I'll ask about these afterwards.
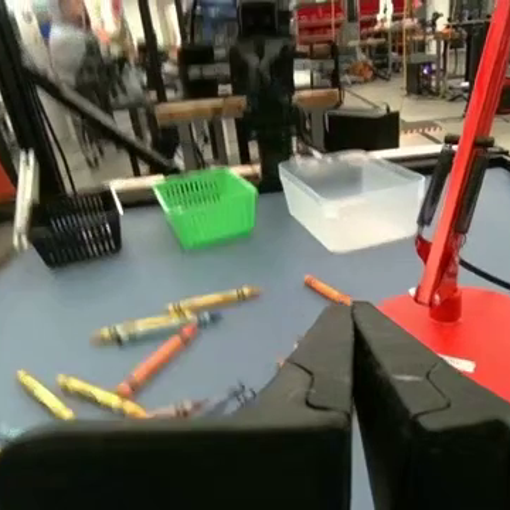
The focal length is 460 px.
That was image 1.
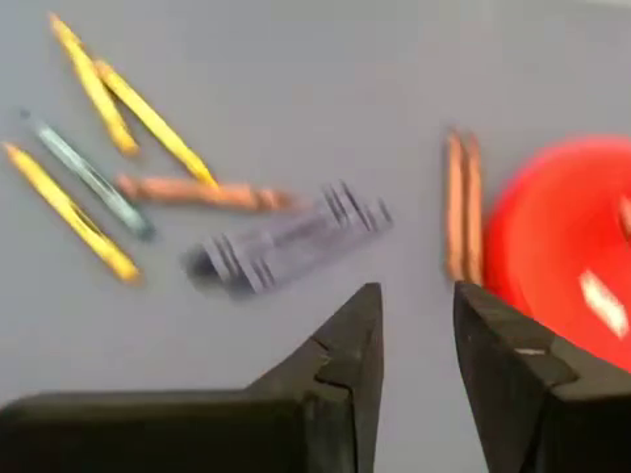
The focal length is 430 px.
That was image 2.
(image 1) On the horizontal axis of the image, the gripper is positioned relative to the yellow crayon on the right.
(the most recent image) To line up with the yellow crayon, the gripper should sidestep left.
